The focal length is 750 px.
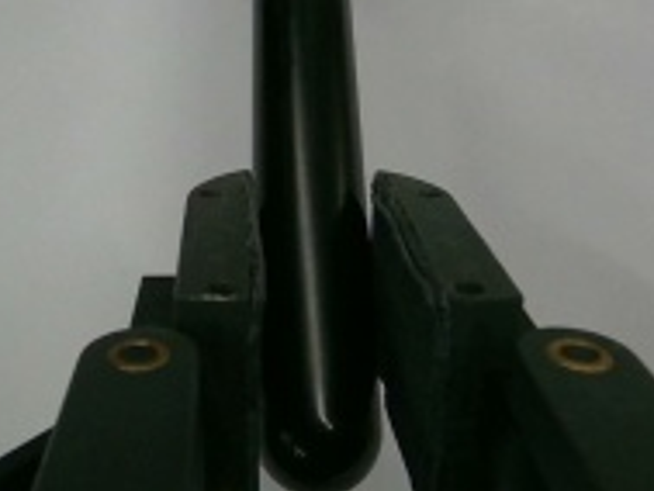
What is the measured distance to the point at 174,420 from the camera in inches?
2.40

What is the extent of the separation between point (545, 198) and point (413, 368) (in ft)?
0.308

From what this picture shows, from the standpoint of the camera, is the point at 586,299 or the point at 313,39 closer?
the point at 313,39

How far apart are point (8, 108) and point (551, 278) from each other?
127 mm

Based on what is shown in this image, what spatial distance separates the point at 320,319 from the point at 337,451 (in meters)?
0.014

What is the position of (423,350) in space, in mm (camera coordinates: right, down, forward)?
(9, 10, 78)

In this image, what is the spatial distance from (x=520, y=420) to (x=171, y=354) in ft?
0.104

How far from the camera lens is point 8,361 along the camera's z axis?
0.481 ft

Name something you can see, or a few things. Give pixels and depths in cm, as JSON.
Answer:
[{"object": "black handle", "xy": [313, 205], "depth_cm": 9.1}]

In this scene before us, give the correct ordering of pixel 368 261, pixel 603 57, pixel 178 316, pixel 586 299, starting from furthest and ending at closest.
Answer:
pixel 603 57 → pixel 586 299 → pixel 368 261 → pixel 178 316

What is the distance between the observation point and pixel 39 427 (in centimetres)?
14.2

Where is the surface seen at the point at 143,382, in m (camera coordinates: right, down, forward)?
(-0.016, 0.012, 0.065)

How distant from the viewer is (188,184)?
16.3 cm

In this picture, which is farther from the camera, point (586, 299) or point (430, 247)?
point (586, 299)

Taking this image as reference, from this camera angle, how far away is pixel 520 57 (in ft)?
0.587

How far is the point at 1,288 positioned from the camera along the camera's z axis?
15.2 cm

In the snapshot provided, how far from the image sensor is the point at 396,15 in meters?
0.183

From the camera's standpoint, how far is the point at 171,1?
184 millimetres
